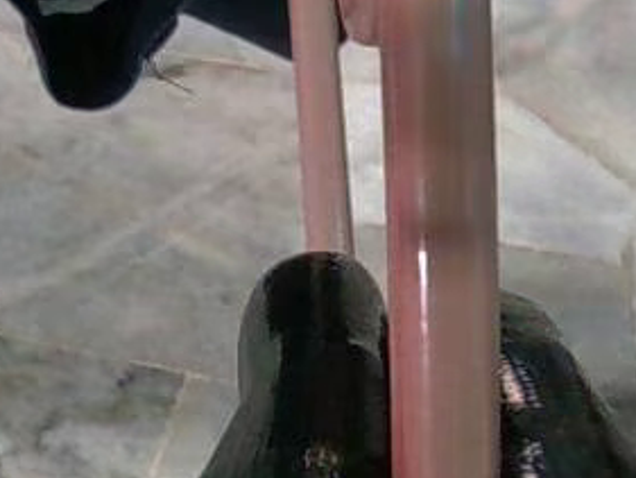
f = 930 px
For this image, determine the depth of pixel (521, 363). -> 71 mm
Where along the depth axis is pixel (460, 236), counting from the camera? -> 60 mm
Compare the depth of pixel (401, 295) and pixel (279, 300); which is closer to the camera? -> Pixel (401, 295)
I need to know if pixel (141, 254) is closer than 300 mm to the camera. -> No
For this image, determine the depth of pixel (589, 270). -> 806 mm
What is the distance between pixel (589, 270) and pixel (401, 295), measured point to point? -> 781 mm
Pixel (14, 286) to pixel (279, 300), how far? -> 783 mm
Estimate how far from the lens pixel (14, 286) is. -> 820 mm
